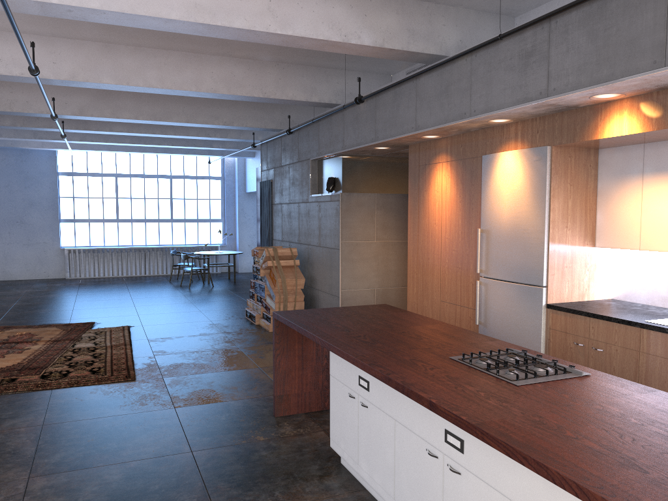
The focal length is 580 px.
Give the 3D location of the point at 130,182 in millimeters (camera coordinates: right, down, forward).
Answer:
(-6721, -2383, 17037)

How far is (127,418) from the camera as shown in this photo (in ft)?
17.1

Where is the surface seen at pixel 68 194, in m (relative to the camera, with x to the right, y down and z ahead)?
(-8.24, -1.96, 16.39)

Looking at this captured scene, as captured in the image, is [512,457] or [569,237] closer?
[512,457]

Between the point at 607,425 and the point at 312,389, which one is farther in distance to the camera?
the point at 312,389

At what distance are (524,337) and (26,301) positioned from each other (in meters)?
10.8

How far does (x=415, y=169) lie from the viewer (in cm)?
721

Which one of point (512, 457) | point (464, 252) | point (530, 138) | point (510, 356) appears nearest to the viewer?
point (512, 457)

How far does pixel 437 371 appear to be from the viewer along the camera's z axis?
10.6 ft

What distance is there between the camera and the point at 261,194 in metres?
12.0

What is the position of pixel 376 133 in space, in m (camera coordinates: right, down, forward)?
(0.21, -1.59, 7.10)

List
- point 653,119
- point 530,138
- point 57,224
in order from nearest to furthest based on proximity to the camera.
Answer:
point 653,119
point 530,138
point 57,224

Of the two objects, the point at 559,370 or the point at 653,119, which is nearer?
the point at 559,370

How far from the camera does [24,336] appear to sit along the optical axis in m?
8.49

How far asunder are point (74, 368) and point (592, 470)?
6389 mm

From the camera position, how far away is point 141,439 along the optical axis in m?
4.72

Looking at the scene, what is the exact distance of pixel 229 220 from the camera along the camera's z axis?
59.7ft

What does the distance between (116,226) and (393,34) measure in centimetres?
1357

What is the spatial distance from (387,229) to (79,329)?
16.4ft

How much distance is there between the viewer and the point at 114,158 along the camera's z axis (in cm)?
1682

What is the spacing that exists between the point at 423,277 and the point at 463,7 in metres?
3.06

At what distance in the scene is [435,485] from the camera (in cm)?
295

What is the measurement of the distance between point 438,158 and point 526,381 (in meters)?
4.12
